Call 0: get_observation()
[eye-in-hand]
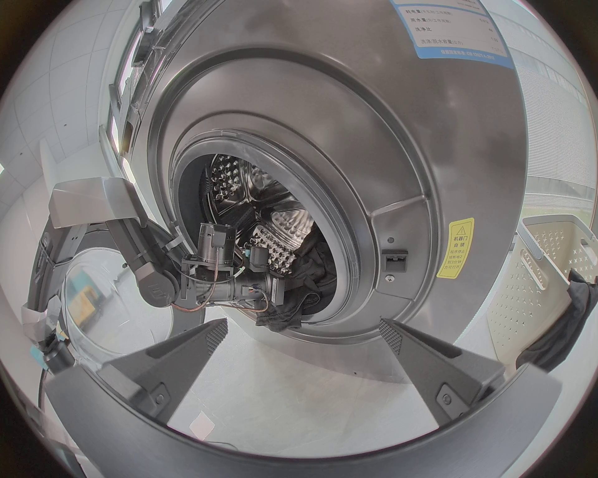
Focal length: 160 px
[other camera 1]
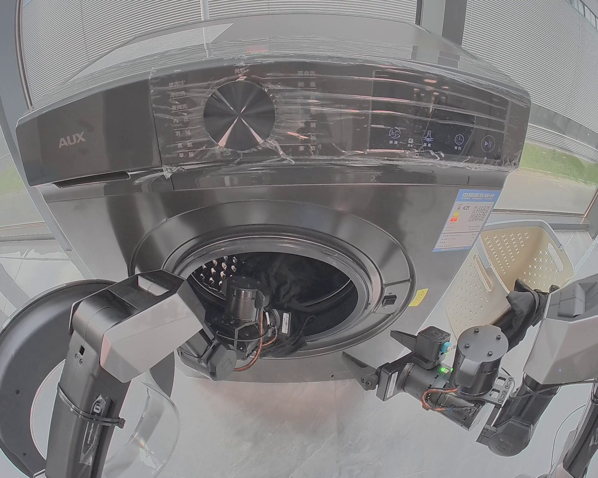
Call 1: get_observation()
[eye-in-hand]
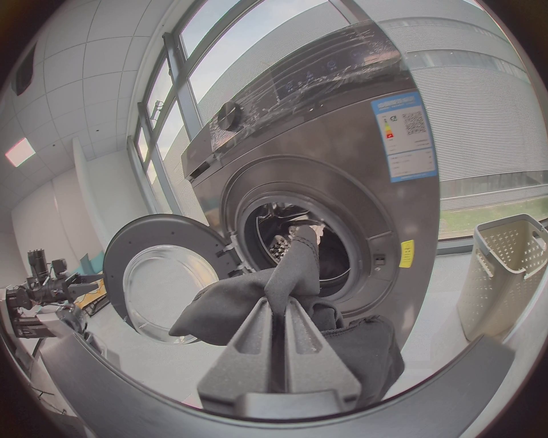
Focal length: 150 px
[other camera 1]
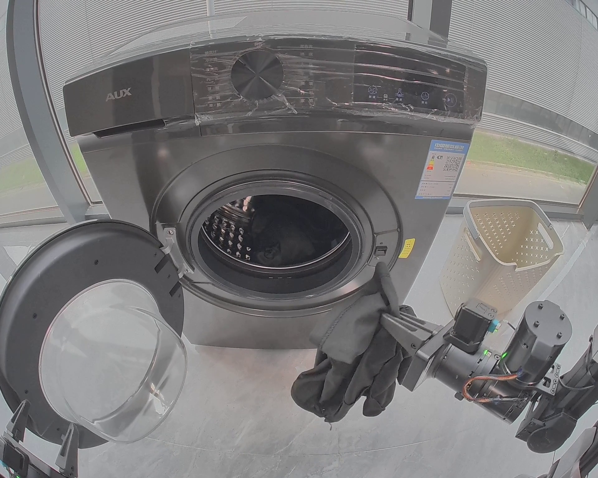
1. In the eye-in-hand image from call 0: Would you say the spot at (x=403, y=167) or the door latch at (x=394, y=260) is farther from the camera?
The door latch at (x=394, y=260)
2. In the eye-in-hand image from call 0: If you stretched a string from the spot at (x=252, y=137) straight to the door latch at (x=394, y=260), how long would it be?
15.7 centimeters
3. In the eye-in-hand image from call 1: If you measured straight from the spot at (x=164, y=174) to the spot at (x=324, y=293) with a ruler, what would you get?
286.3 centimeters
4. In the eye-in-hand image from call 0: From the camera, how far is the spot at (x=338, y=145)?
9.7 centimeters
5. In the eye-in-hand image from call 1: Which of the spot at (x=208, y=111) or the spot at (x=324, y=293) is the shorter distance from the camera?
The spot at (x=324, y=293)
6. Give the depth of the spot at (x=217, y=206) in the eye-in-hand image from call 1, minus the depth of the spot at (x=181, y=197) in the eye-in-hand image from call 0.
18.9 centimeters
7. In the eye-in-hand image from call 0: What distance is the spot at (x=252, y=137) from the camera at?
11.5 centimeters
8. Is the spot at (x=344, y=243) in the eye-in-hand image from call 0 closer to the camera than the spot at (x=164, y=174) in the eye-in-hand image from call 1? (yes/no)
Yes
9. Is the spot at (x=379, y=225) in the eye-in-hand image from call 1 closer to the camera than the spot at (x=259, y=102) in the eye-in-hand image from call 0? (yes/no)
No
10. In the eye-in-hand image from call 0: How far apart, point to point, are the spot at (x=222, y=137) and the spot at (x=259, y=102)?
5.2 centimeters
